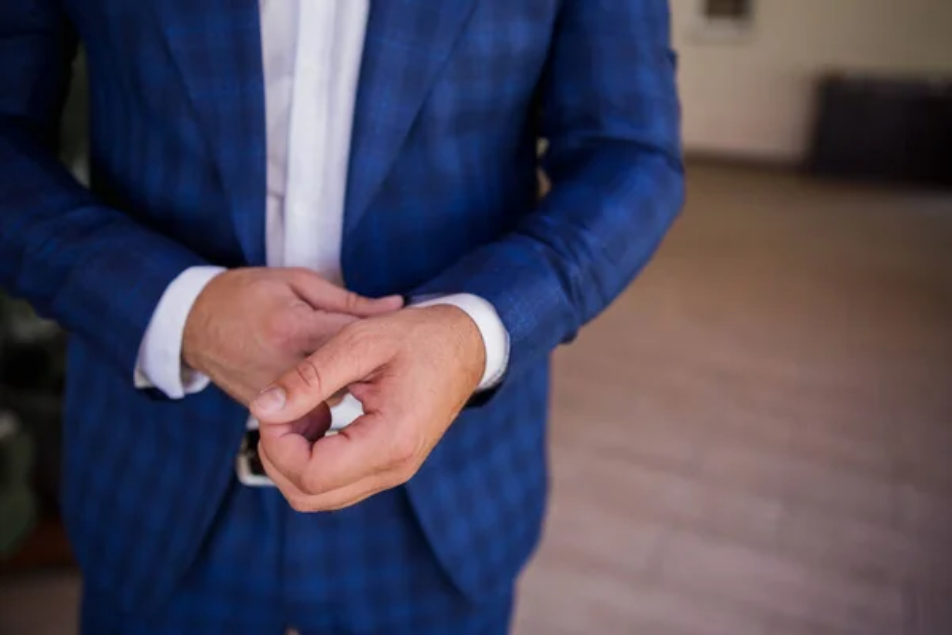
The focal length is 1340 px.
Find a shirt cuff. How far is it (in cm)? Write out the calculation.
Location: (170, 338)
Endpoints: (161, 391), (191, 267)
Size in pixels = sqrt((191 - 161)^2 + (391 - 267)^2) = 128 px
True size: about 6.9 cm
Distance from the camera = focal length * true size / size in pixels = 1340 * 6.9 / 128 = 72.2 cm
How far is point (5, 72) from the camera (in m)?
0.773
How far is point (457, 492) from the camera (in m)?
0.821
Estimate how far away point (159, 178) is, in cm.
78.2
